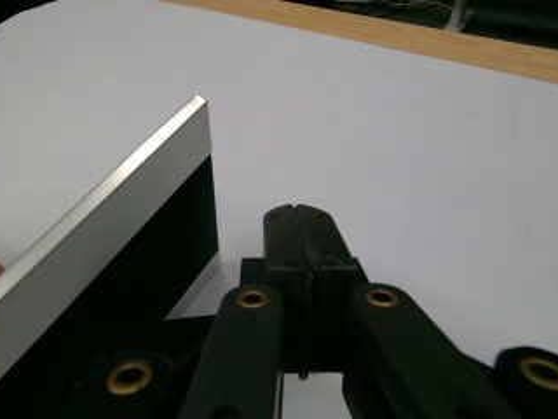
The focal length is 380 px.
Query: Which one is more distant from the lens: the surface at (306, 32) or the panel at (68, 254)?
Result: The surface at (306, 32).
Query: What's the camera's distance to the surface at (530, 159)?
Result: Approximately 317 mm.
Query: Range to the surface at (28, 144)?
Result: Approximately 376 mm.
Query: In three-dimensional space, how far apart are the surface at (14, 56) and the panel at (68, 254)?
Result: Approximately 538 mm.
Query: How far from the surface at (265, 398) is the surface at (306, 32)?
Result: Approximately 478 mm.
